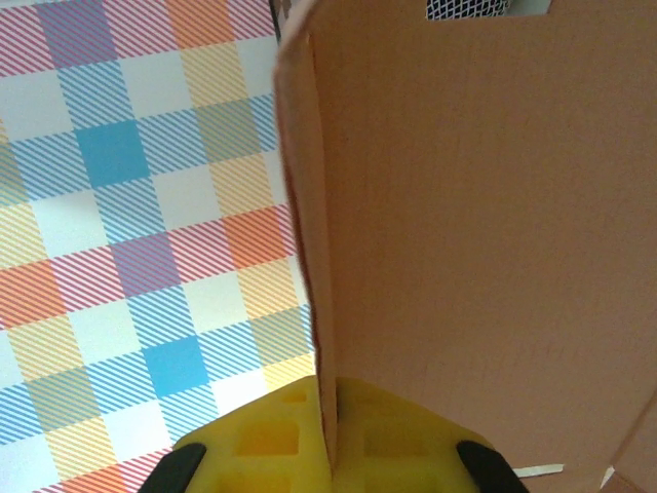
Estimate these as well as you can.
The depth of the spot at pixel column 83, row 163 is 59.7cm.
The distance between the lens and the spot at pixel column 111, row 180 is 60.7cm.
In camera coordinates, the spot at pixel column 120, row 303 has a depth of 62.7cm.
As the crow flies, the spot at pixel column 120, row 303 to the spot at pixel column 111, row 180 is 19.1cm.
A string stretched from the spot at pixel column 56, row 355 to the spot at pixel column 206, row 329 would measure 22.7cm.
